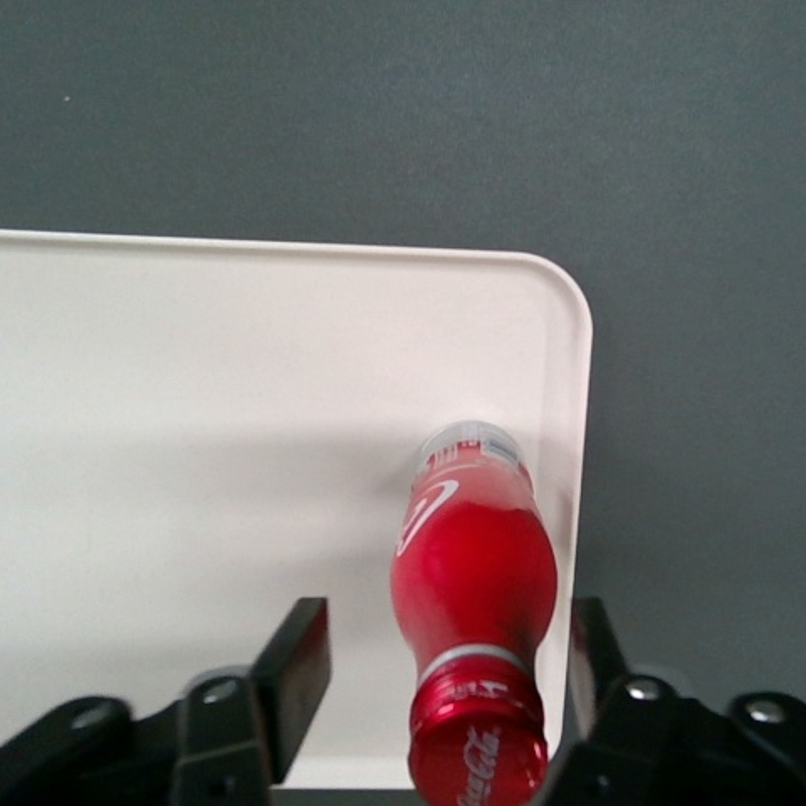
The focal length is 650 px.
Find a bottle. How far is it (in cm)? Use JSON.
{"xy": [469, 630], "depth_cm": 15.2}
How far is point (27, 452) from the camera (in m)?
0.290
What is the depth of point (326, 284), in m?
0.282
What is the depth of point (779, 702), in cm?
9.7
